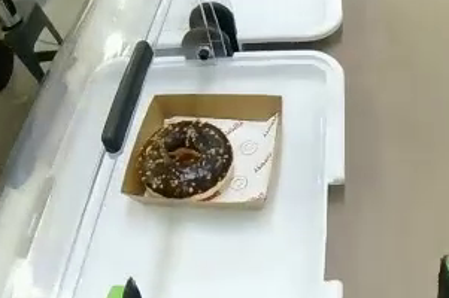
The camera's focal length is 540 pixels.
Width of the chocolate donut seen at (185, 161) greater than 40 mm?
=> yes
